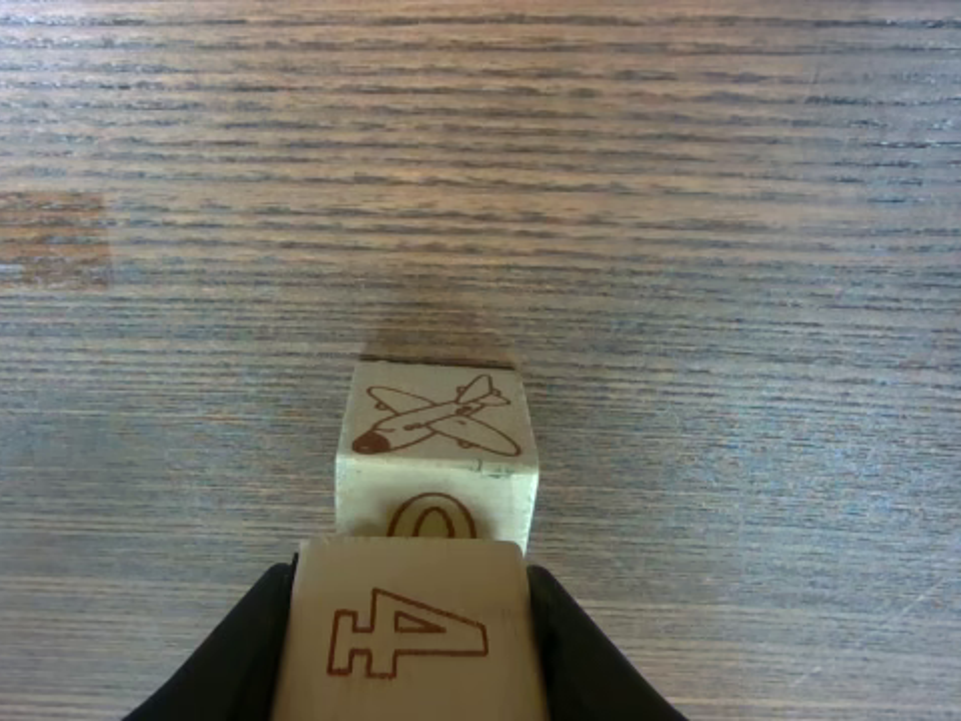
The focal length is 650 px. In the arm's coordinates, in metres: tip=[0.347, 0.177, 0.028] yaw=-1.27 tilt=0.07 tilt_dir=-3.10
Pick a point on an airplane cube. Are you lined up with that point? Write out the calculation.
Airplane cube: pixel (435, 425)
Where the gripper would land: (412, 559)
Gap right in the picture: about 0.003 m
Gap up in the picture: about 0.018 m
Picture right, in the arm's axes = (cos(yaw), sin(yaw)) = (cos(-1.27), sin(-1.27)) = (0.296, -0.955)
Picture up, in the arm's axes = (-sin(yaw), cos(yaw)) = (0.955, 0.296)
Move = gap right * picture right + gap up * picture up = 0.003 * (0.296, -0.955) + 0.018 * (0.955, 0.296) = (0.018, 0.002) m
Goal = tip + move = (0.347, 0.177) + (0.018, 0.002) = (0.365, 0.179) m
Length of the move = sqrt(0.018^2 + 0.002^2) = 0.018 m
Lined up (within 0.02 m)? 0.018 < 0.02, so yes
